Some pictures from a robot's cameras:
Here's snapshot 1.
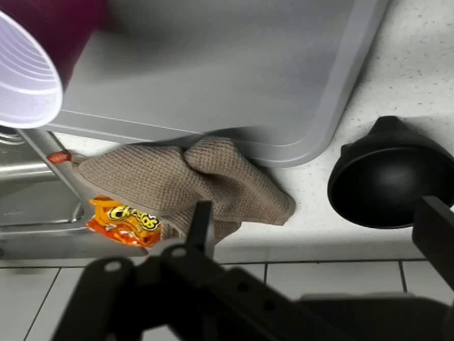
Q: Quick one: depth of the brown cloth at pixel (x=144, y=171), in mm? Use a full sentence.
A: The distance from the camera to the brown cloth at pixel (x=144, y=171) is 384 millimetres.
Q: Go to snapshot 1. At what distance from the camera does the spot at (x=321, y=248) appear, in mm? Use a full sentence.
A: The spot at (x=321, y=248) lies at roughly 547 millimetres from the camera.
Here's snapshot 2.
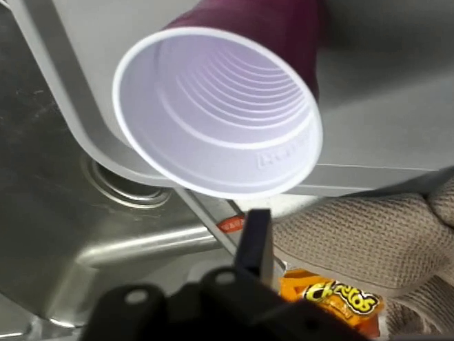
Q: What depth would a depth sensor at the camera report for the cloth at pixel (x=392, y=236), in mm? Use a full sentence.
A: The cloth at pixel (x=392, y=236) has a depth from the camera of 337 millimetres.
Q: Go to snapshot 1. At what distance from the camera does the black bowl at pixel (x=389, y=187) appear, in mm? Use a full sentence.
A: The black bowl at pixel (x=389, y=187) appears at a camera distance of 397 millimetres.
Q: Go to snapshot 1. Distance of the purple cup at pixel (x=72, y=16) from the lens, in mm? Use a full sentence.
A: Measured from the camera, the purple cup at pixel (x=72, y=16) is 262 millimetres away.
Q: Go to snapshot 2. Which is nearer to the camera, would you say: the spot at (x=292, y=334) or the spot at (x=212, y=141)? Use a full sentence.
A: Between the spot at (x=292, y=334) and the spot at (x=212, y=141), the lens is nearest to the spot at (x=292, y=334).
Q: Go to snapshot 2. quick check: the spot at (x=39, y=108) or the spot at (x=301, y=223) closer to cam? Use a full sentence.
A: Weighing the spot at (x=39, y=108) against the spot at (x=301, y=223) for camera distance, the nearer is the spot at (x=301, y=223).
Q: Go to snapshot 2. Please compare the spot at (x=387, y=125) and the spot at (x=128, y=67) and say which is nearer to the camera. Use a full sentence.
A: Of the spot at (x=387, y=125) and the spot at (x=128, y=67), the lower depth value goes to the spot at (x=128, y=67).
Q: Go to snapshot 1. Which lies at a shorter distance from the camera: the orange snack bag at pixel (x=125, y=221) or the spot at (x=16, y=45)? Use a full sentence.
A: Depth-wise, of the orange snack bag at pixel (x=125, y=221) and the spot at (x=16, y=45), the nearer is the spot at (x=16, y=45).
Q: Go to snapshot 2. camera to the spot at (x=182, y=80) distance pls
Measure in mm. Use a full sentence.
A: In camera coordinates, the spot at (x=182, y=80) has a depth of 265 millimetres.
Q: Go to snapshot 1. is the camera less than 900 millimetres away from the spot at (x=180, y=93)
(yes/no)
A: Yes.
